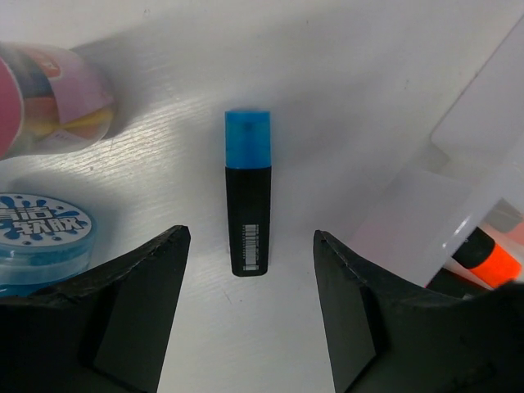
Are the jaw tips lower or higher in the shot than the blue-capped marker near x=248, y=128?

lower

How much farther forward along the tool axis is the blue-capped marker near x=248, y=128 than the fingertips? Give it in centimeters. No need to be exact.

6 cm

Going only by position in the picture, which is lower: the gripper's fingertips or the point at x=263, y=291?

the point at x=263, y=291

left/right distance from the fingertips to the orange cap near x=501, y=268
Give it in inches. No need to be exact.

7 in to the right

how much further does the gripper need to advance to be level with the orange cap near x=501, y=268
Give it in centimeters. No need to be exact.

2 cm

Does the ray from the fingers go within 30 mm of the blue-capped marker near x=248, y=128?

yes

